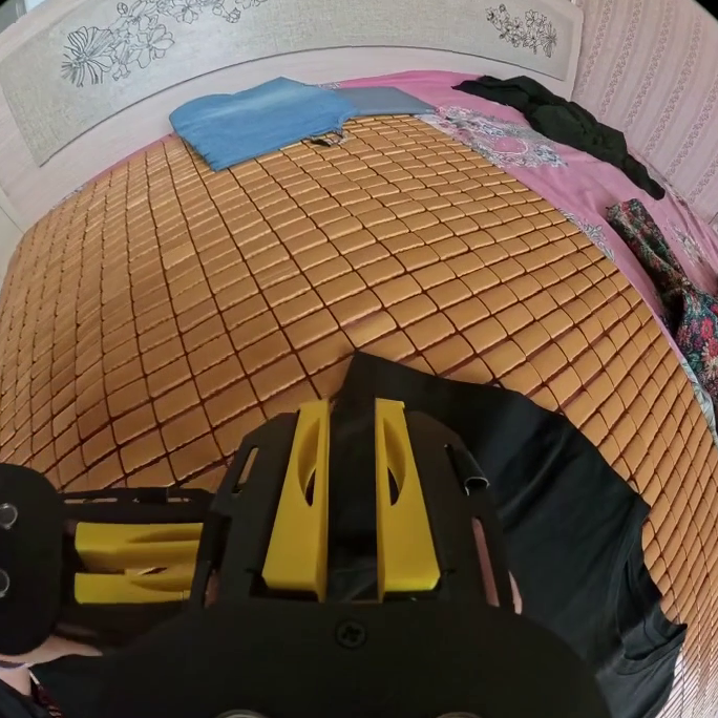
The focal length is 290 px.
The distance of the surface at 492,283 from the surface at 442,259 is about 0.05m.
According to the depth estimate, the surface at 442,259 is 0.27m from the camera.
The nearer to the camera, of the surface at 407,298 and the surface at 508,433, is the surface at 508,433.
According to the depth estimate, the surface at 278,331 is 0.23m from the camera.
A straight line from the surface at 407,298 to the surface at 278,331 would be 0.11m long.
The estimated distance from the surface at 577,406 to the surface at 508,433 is 0.09m.
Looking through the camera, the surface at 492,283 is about 0.26m away.
